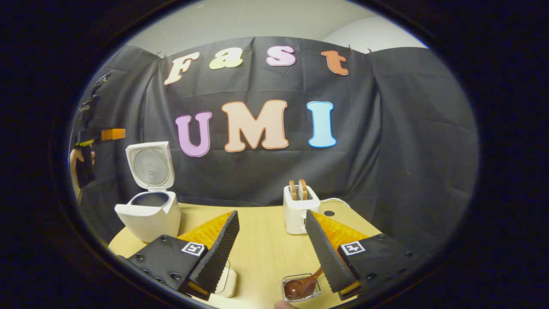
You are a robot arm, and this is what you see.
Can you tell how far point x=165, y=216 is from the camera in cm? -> 31.9 centimeters.
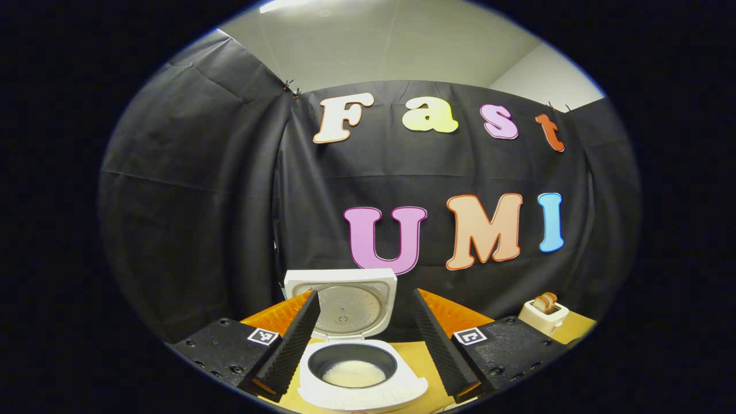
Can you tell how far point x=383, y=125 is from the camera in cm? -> 74.4 centimeters.
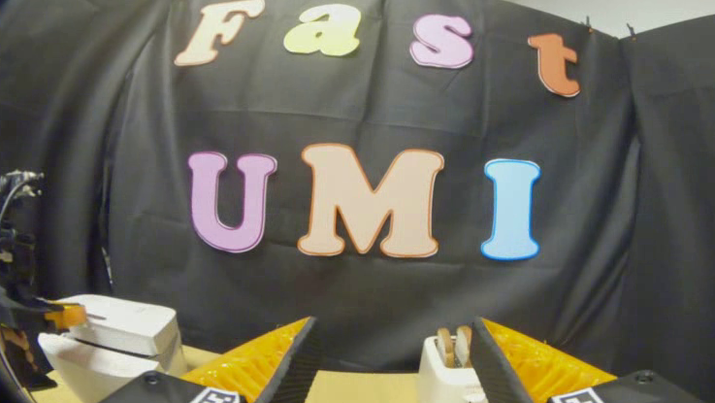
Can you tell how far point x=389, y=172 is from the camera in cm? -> 81.4 centimeters.
